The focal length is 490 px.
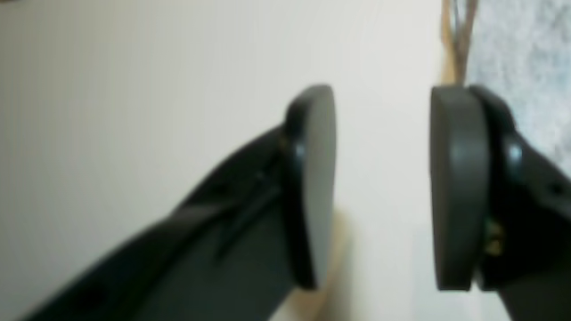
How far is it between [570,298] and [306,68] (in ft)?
0.610

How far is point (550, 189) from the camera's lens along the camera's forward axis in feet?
0.251

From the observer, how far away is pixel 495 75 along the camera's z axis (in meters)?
0.177

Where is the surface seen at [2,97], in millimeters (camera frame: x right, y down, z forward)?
(-190, -45, 382)

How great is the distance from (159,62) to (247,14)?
0.208 feet

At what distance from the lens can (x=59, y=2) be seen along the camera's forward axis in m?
0.372

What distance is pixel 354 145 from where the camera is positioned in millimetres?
213

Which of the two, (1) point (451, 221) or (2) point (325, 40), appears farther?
(2) point (325, 40)

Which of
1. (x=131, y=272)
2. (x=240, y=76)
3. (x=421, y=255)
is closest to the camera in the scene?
(x=131, y=272)

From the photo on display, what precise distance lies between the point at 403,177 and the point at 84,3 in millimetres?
265

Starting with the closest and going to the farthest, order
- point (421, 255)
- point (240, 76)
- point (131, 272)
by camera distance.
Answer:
point (131, 272) → point (421, 255) → point (240, 76)

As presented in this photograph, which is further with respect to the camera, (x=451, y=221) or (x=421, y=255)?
(x=421, y=255)

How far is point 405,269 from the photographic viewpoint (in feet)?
0.616

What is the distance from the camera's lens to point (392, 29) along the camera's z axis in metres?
0.213

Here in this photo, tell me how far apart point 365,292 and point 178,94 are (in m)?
0.155

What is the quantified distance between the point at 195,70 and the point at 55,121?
0.111 metres

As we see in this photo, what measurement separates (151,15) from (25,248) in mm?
156

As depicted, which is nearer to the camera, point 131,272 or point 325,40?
point 131,272

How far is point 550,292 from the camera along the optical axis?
0.074 metres

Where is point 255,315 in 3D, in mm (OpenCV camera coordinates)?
(-5, 28, 92)

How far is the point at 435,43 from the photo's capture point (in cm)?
19.7

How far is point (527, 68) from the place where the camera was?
0.170 meters

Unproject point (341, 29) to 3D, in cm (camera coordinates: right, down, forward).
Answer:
(2.7, -6.3, 23.1)
